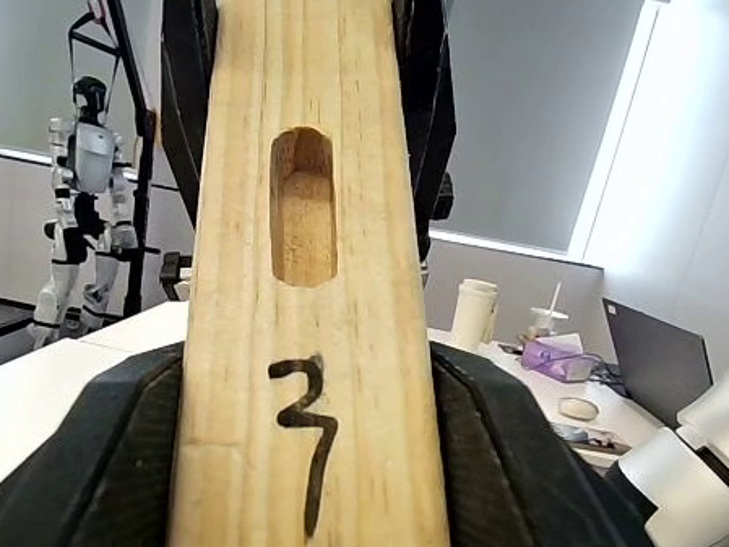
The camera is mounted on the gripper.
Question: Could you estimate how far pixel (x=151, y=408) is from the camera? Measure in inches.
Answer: The depth is 2.6 in.

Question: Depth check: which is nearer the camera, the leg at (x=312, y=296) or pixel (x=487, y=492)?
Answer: Should be pixel (x=487, y=492).

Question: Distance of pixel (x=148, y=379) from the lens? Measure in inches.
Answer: Estimated at 2.7 in.

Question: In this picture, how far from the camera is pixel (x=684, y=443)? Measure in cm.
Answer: 29.6 cm or so.

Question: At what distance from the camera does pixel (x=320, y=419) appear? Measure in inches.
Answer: About 2.8 in.

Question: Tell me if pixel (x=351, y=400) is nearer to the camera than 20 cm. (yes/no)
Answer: Yes.

